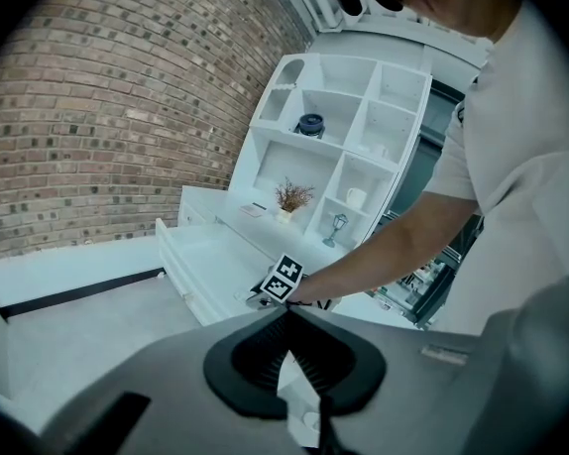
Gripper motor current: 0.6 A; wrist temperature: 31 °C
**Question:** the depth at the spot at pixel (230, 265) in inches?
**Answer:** 22

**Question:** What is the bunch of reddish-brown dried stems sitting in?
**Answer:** The dried stems are in a small pale pot on the white furniture.

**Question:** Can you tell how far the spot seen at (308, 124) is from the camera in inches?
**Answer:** 32

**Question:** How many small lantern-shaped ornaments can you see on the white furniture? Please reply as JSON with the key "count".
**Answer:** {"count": 1}

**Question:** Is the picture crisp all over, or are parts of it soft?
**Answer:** The picture is somewhat soft, and the gripper parts close to the camera look blurry.

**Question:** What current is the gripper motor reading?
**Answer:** 0.6 A

